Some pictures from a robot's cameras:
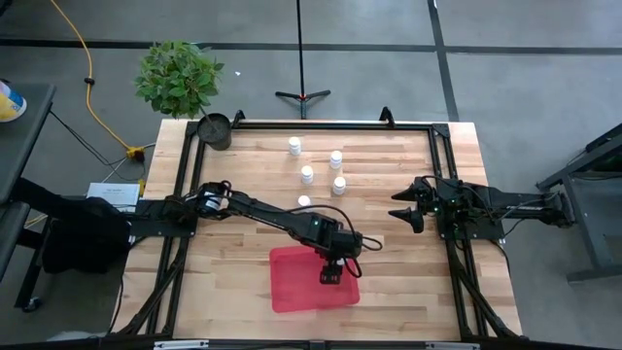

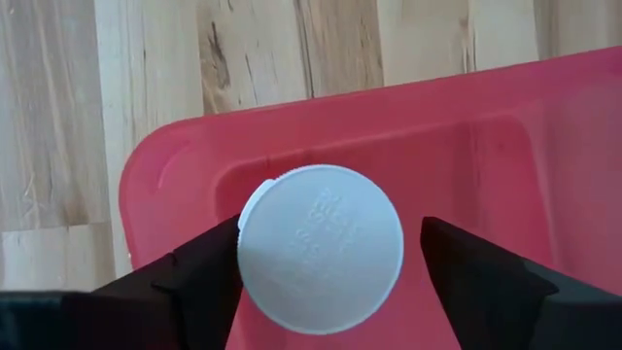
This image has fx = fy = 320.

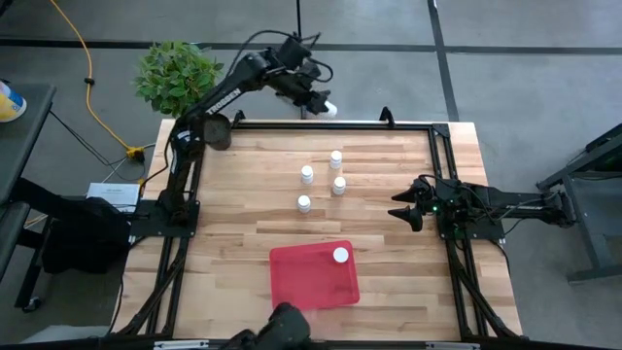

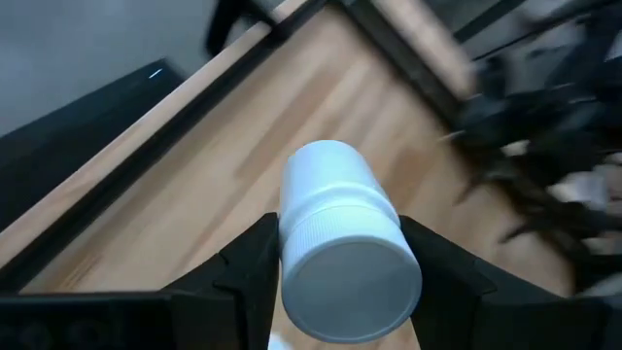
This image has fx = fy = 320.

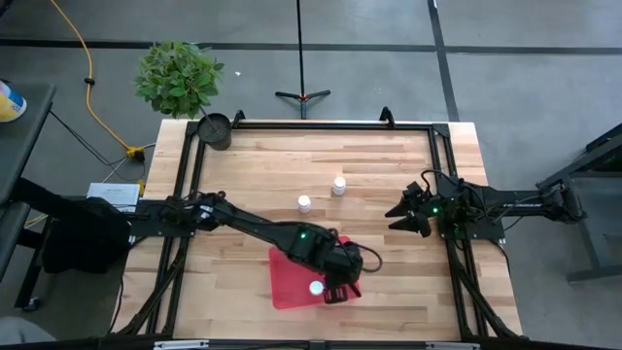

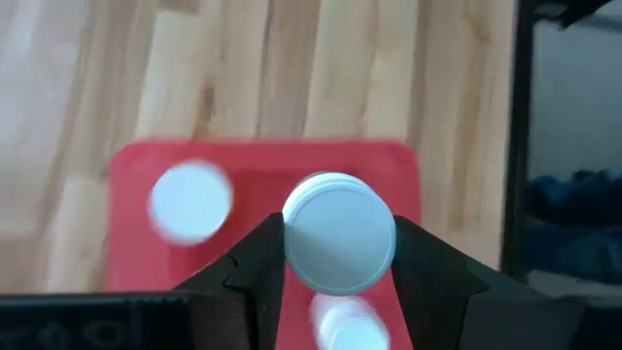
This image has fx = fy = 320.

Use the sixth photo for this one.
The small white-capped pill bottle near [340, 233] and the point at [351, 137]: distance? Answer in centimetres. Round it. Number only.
18
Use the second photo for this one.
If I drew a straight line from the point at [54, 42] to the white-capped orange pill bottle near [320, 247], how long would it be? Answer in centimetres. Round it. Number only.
15
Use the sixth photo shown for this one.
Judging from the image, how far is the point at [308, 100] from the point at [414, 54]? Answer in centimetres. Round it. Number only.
10
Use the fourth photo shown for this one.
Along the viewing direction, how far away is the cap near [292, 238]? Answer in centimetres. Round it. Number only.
8
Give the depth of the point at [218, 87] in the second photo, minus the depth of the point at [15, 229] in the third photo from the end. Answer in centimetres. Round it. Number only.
-12
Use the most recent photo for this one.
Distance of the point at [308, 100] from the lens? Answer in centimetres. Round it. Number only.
26
